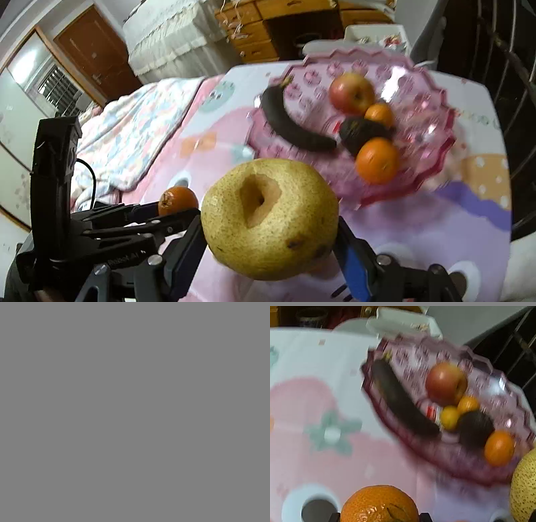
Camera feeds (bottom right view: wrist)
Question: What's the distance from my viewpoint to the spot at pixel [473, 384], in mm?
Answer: 372

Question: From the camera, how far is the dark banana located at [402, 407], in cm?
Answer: 23.8

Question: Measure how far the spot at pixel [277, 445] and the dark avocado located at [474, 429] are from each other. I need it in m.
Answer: 0.248

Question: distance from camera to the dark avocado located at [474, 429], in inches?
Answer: 9.8

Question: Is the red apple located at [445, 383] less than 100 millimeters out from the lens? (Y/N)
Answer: N

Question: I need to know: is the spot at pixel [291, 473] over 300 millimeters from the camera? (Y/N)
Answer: N

